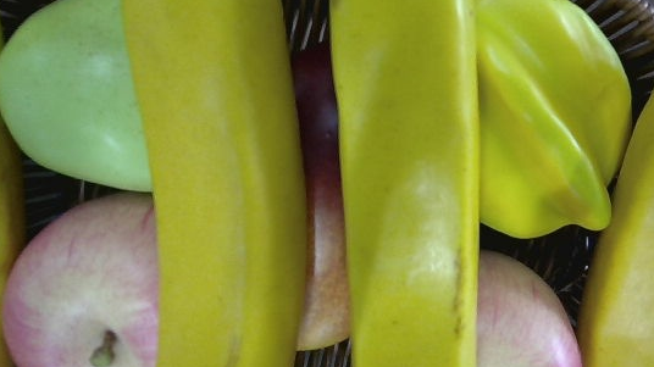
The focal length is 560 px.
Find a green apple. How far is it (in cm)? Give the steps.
Location: (64, 85)
Endpoints: (51, 4), (80, 179)
Apparent size = √((80 - 51)² + (179 - 4)²) = 177 px
Real size ≈ 5.4 cm
Distance = focal length · real size / apparent size = 560 · 5.4 / 177 = 17.1 cm
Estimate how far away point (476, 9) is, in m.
0.166
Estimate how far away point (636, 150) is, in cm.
18.5
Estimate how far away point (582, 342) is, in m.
0.209
